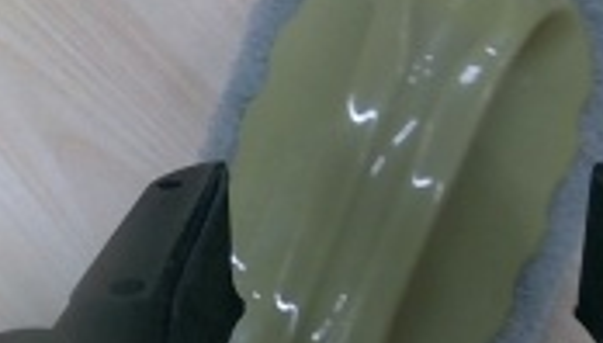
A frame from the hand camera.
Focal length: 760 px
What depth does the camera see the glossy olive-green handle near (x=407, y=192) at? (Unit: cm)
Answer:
~11.8 centimeters.
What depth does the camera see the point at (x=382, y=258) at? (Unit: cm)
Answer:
~12.1 centimeters.
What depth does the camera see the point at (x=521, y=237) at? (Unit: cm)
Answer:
~13.9 centimeters.
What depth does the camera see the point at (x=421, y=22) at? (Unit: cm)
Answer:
~11.7 centimeters.
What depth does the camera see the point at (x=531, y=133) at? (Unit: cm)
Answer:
~13.6 centimeters.
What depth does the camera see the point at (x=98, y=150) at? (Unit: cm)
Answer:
~18.7 centimeters.
